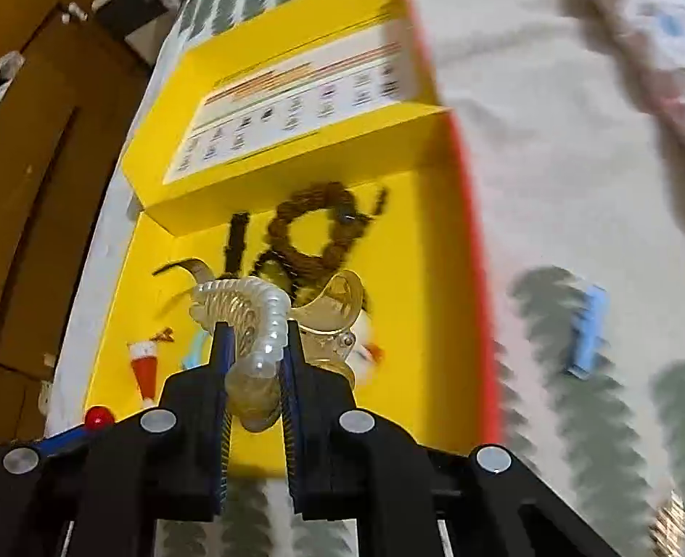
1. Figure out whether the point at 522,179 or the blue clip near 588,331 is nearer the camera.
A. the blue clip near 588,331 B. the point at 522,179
A.
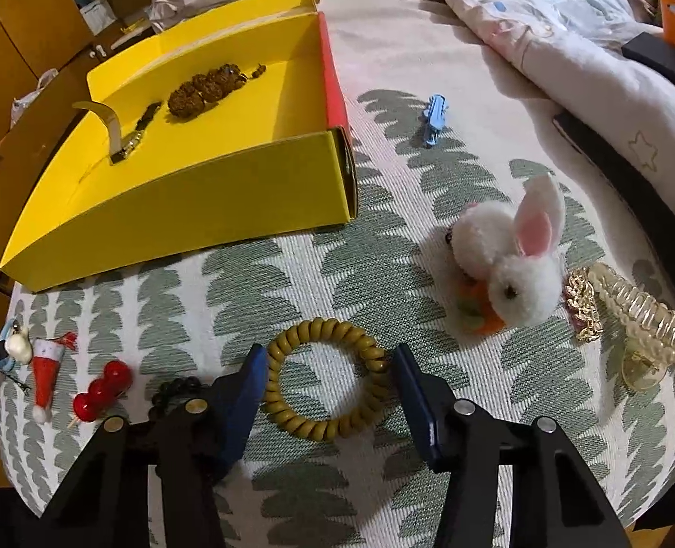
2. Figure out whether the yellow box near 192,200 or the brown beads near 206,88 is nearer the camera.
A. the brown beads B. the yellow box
B.
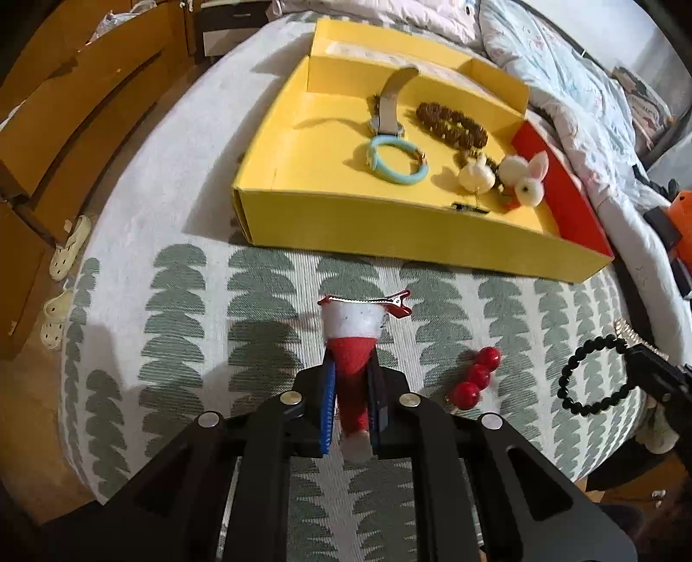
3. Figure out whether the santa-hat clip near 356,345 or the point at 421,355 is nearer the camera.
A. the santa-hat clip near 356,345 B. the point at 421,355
A.
